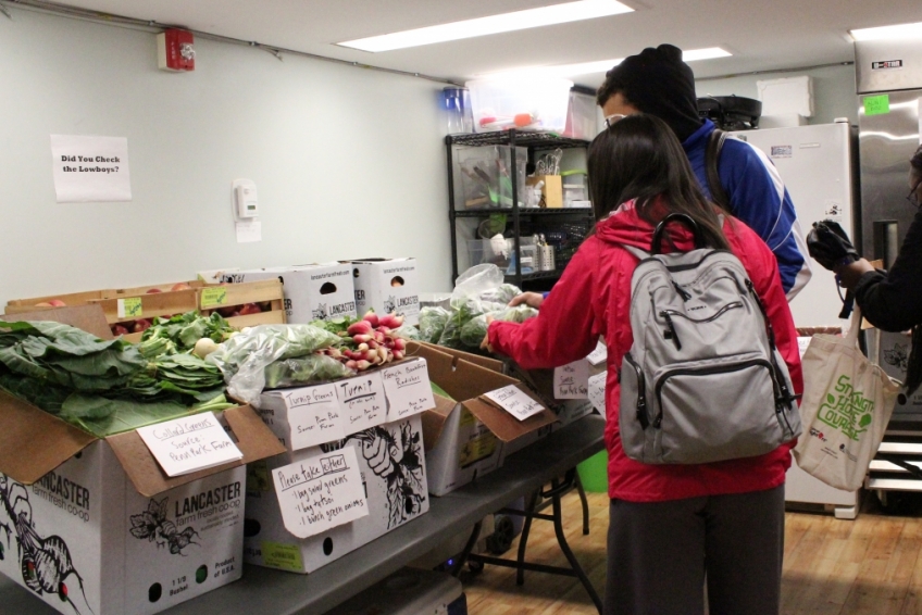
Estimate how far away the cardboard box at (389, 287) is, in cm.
356.2
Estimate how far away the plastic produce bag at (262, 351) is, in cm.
160.4
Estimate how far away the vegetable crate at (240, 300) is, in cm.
310.5
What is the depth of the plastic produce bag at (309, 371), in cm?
158.9
